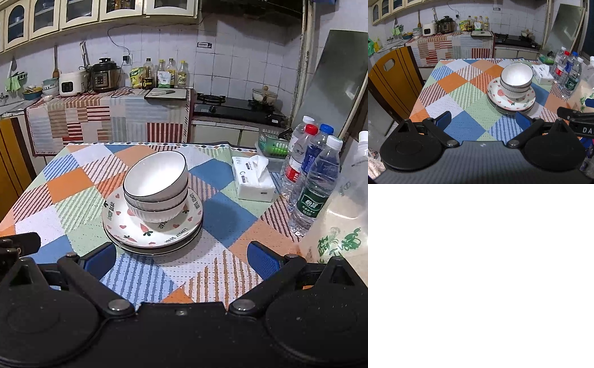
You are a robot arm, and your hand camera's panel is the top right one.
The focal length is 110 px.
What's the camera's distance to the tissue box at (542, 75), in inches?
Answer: 19.7 in from the camera.
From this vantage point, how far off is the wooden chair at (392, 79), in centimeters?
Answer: Maybe 43.0 cm.
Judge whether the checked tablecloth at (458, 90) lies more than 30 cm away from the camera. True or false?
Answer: True
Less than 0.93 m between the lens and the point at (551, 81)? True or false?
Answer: True
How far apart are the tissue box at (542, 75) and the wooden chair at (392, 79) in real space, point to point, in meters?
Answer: About 0.835 m, straight-line.
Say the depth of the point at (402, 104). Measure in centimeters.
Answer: It's 50.1 cm away.
